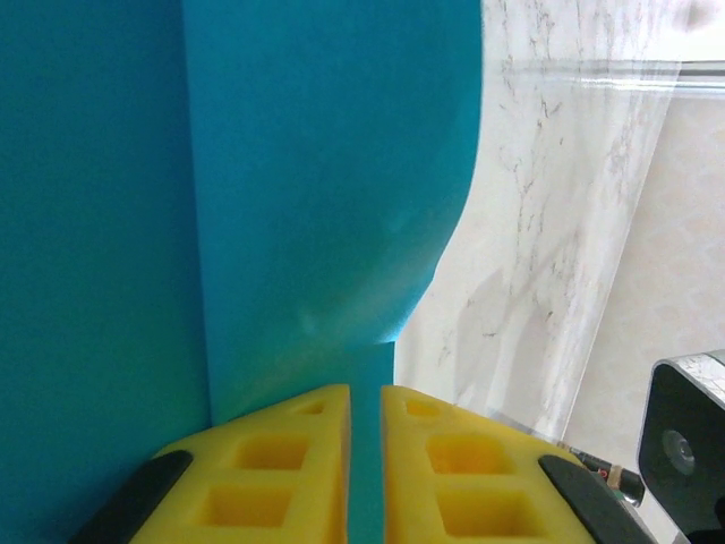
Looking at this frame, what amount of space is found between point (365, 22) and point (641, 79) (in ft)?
1.24

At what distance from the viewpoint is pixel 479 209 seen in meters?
0.14

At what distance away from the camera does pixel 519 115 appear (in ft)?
0.49

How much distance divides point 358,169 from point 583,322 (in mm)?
454

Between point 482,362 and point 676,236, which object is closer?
point 482,362

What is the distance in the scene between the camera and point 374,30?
0.08m

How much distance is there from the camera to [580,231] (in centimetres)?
30.6

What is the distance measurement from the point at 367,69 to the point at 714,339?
722mm

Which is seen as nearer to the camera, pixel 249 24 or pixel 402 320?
pixel 249 24

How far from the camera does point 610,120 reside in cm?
28.8

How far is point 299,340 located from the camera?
0.08 meters

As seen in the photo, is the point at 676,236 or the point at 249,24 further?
the point at 676,236

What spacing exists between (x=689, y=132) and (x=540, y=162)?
0.65 metres

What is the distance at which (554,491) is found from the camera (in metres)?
0.06

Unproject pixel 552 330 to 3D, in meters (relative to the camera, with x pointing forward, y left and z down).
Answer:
(0.317, -0.137, 0.043)

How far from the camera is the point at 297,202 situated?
73mm

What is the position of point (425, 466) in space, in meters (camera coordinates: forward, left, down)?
(0.061, -0.009, 0.027)

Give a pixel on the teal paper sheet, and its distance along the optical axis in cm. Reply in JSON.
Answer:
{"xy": [284, 171], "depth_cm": 7.0}
